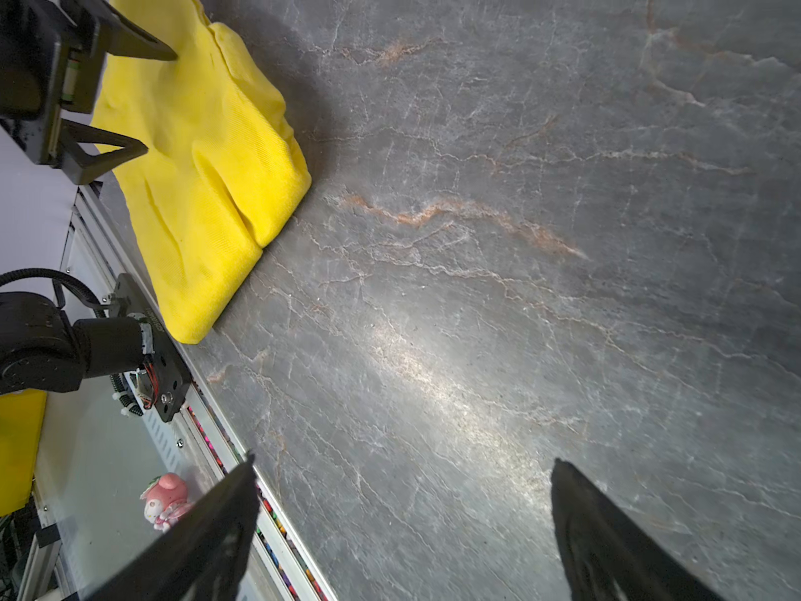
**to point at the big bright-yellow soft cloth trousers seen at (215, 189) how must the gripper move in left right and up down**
left 161mm; up 34mm

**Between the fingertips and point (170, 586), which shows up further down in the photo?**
point (170, 586)

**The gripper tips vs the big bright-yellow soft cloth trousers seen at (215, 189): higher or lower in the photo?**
lower

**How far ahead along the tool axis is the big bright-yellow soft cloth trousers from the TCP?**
234mm

